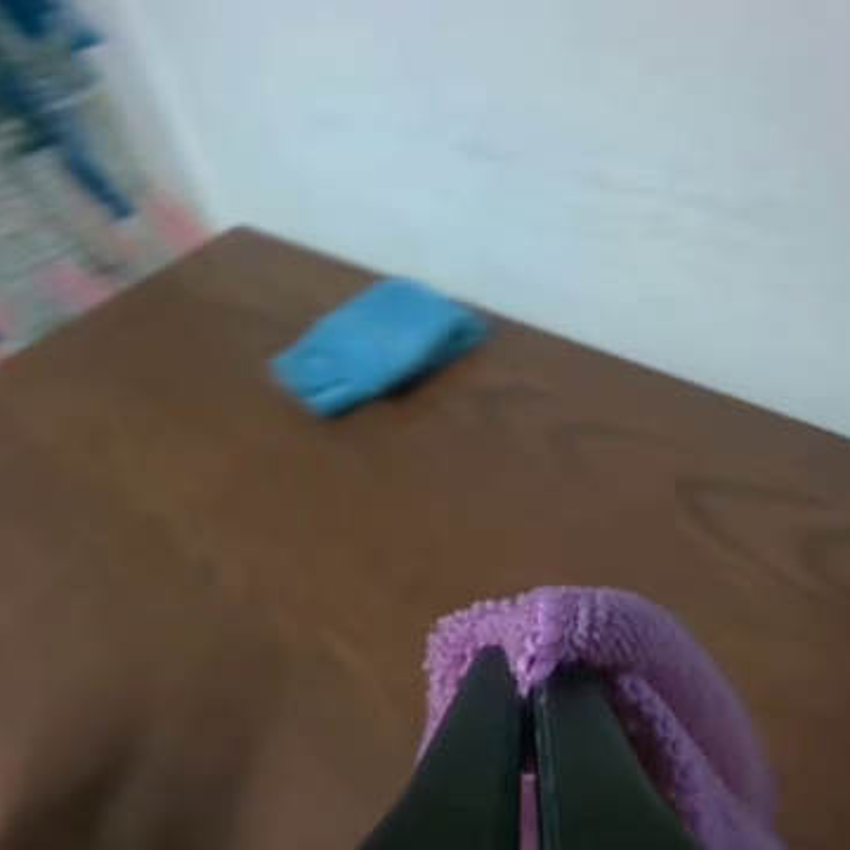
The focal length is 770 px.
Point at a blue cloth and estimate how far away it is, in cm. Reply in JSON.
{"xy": [400, 329], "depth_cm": 68.7}
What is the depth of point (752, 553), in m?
0.502
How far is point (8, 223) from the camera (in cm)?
102.7
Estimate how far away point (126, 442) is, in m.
0.697
